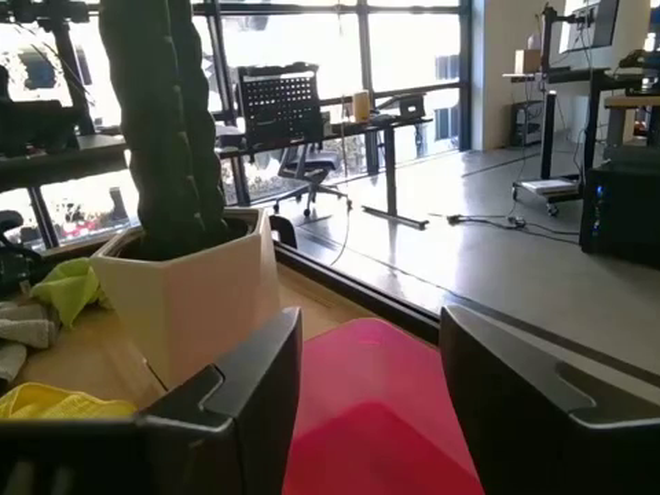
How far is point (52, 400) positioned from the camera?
14.84 inches

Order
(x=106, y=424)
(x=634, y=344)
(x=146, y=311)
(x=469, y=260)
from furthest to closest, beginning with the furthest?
(x=469, y=260) > (x=634, y=344) > (x=146, y=311) > (x=106, y=424)

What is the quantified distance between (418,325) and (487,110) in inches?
202.65

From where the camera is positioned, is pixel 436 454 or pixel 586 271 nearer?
pixel 436 454

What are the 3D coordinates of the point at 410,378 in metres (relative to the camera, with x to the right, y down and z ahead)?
(0.063, 0.103, 0.349)

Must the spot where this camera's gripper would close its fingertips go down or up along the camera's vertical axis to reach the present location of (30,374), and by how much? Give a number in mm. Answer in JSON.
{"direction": "down", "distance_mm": 108}

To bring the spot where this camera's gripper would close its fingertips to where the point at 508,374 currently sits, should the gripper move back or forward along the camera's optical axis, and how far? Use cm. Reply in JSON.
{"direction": "back", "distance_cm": 3.7}

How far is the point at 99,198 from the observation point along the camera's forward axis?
115.07 inches

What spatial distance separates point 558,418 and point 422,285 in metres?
2.383

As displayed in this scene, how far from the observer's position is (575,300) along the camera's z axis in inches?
83.81

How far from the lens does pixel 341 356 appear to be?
0.379m

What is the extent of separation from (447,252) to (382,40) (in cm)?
271.7

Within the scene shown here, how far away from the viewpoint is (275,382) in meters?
0.076

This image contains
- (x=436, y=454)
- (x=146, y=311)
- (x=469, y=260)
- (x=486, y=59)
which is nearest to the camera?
(x=436, y=454)

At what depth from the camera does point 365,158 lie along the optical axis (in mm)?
4372

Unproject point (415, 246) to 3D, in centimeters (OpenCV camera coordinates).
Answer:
(55.6, -0.4, 288.4)

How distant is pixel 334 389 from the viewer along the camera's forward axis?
0.350 m

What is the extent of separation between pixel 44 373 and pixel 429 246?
2.599m

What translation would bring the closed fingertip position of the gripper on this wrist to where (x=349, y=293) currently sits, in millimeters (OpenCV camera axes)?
(12, 34, 404)

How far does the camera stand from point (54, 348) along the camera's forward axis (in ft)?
1.595

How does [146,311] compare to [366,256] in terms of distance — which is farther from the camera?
[366,256]

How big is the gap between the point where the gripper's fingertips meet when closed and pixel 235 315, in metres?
0.257

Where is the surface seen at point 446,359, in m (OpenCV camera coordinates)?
(0.026, 0.025, 0.101)

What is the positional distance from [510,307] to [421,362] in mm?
1934

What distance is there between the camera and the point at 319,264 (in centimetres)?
59.1

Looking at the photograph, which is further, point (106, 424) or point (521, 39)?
point (521, 39)

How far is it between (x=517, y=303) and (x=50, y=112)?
207.8 centimetres
